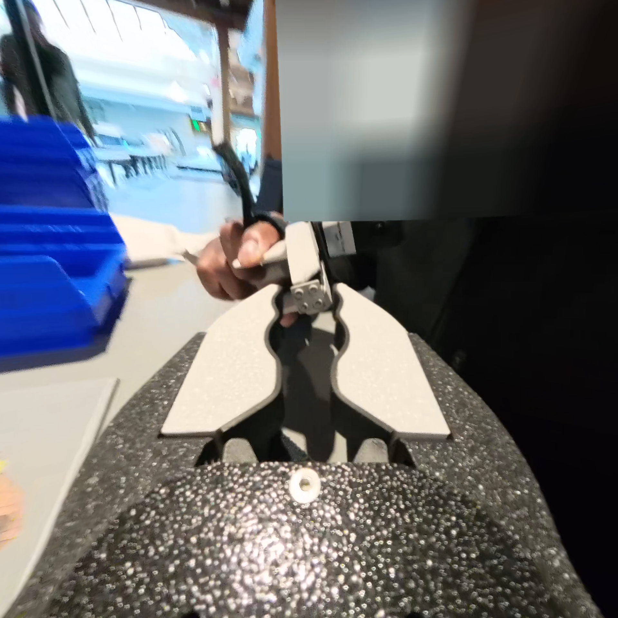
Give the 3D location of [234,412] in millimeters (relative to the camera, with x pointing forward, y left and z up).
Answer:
(66, 19, -26)

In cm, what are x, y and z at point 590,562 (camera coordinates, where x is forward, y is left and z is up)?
(16.9, -18.3, -16.5)

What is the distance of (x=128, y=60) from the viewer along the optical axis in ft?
13.490

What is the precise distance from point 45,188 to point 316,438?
65.0 cm

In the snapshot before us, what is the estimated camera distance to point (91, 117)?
13.132 feet

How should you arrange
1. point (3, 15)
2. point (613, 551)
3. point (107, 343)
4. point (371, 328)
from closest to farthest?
point (371, 328)
point (613, 551)
point (107, 343)
point (3, 15)

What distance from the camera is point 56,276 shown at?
22.9 centimetres

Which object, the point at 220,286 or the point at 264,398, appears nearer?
the point at 264,398

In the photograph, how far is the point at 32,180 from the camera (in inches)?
18.37

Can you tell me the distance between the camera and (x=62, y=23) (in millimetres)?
3757

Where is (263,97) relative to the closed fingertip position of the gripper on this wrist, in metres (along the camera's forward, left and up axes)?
(1.268, 0.249, 1.143)

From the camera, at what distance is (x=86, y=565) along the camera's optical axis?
40 millimetres

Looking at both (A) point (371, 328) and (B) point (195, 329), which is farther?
(B) point (195, 329)

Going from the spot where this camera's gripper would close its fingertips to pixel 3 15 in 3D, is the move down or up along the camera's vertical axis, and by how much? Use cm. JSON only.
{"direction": "up", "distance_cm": 75.0}

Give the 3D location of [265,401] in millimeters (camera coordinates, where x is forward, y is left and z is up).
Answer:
(69, 12, -25)

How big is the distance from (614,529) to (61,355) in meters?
0.457

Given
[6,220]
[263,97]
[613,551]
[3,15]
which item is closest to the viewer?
[613,551]

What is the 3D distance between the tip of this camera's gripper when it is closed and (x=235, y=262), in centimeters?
6.5

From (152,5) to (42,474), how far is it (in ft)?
20.915

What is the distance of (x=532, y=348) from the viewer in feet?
0.624

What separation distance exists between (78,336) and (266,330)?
287mm

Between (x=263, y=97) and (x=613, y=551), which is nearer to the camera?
(x=613, y=551)

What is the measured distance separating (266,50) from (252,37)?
3657mm

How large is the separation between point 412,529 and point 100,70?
6395 millimetres

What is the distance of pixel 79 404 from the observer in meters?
0.214

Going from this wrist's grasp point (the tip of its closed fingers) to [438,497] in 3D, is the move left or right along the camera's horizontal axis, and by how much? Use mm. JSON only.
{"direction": "right", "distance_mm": 24}

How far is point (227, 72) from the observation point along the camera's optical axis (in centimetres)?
453.6
